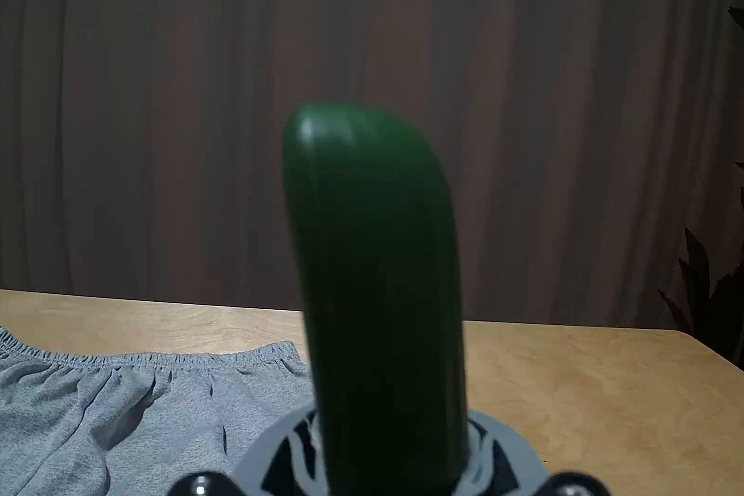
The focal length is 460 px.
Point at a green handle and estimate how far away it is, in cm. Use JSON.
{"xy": [364, 185], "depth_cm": 7.0}
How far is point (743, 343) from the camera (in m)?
0.99
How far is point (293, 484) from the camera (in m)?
0.09
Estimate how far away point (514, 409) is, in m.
0.34
